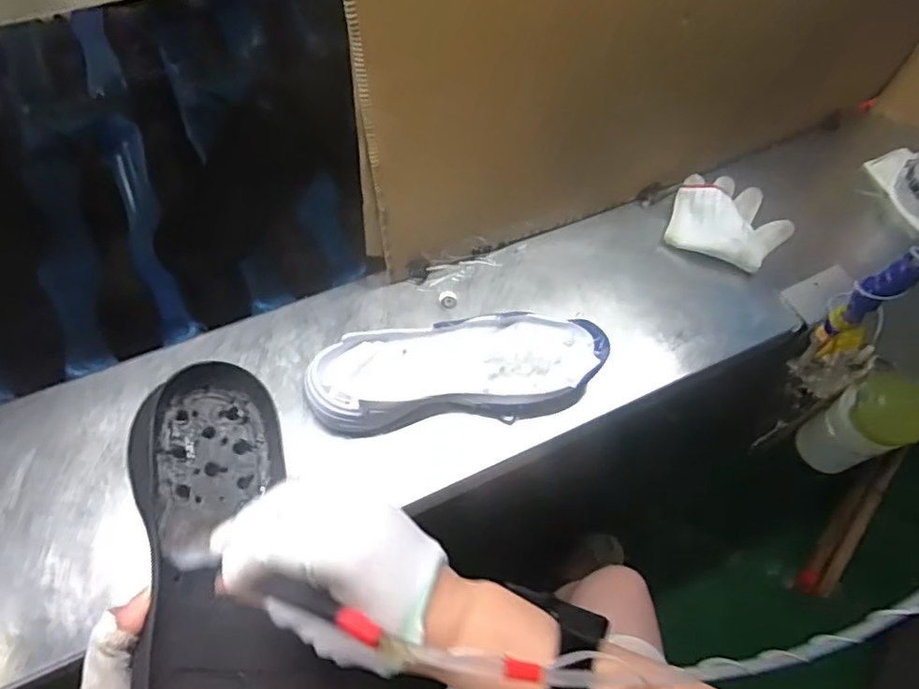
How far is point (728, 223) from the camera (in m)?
0.656
